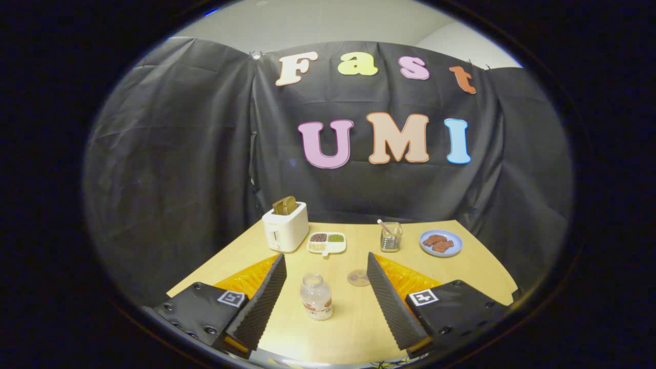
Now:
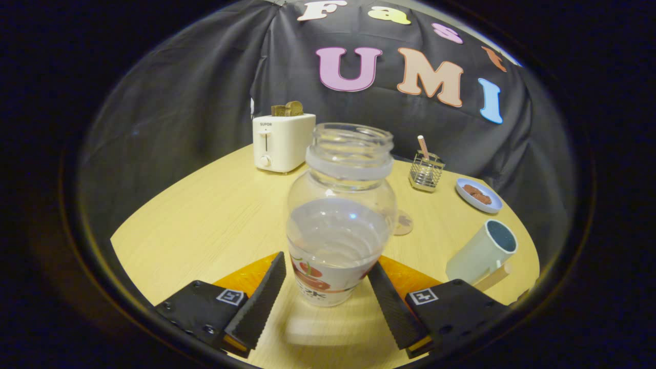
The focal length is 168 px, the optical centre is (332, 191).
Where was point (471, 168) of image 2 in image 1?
[444, 212]
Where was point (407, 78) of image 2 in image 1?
[377, 148]
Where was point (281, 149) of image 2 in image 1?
[285, 239]
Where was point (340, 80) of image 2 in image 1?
[322, 158]
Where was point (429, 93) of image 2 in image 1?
[397, 157]
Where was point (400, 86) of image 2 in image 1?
[371, 158]
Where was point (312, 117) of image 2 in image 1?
[304, 207]
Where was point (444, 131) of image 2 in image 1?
[414, 188]
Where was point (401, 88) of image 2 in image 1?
[372, 160]
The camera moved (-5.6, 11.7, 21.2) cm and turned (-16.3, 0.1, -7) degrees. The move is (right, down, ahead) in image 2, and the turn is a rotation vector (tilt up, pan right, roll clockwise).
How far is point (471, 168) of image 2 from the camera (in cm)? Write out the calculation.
Same point in image 1: (444, 212)
Lens distortion: too large to triangulate
Depth ≈ 65.6 cm
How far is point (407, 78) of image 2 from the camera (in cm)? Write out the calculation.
Same point in image 1: (377, 148)
Lens distortion: too large to triangulate
Depth ≈ 52.6 cm
